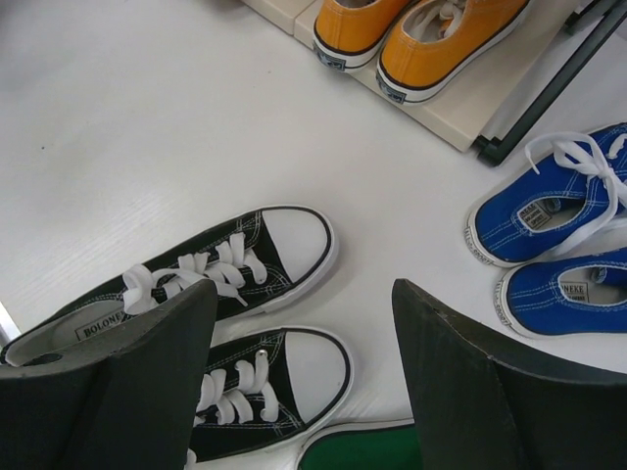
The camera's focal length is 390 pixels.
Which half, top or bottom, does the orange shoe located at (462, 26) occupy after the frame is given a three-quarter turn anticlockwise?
bottom

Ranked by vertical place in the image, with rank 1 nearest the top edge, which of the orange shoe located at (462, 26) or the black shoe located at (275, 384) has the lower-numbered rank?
the orange shoe

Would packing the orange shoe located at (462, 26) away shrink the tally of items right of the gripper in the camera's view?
yes

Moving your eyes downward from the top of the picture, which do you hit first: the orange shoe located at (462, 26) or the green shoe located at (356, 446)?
the orange shoe

